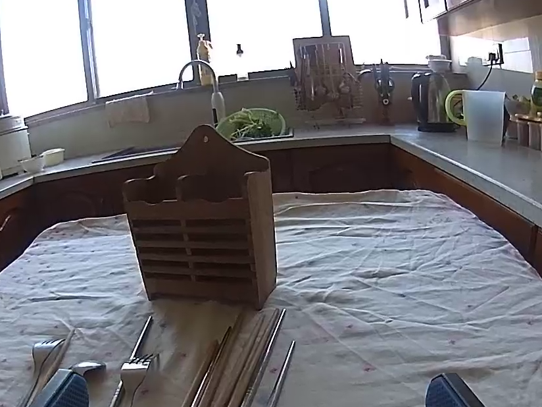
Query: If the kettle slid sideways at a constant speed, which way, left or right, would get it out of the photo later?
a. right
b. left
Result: b
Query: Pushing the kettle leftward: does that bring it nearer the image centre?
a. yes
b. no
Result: a
